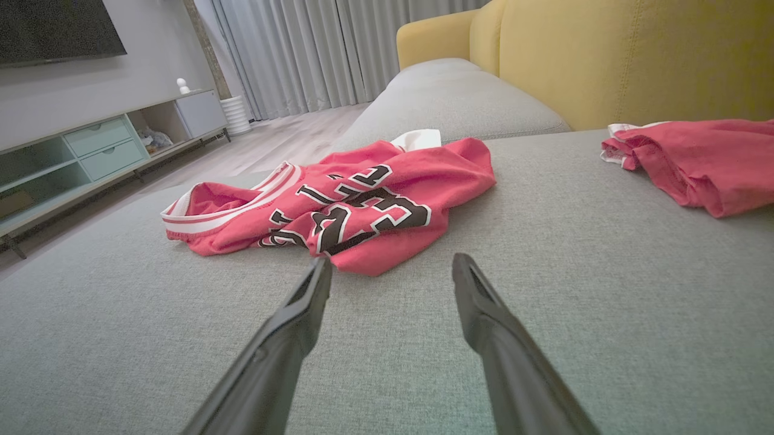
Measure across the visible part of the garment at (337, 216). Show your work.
Actual size ≈ 30.0 cm
Edges: (192, 249), (495, 182)
Apparent size = sqrt((495 - 192)^2 + (249 - 182)^2) = 310 px
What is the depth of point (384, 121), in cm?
76.2
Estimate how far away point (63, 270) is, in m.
0.334
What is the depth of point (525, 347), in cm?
6.9
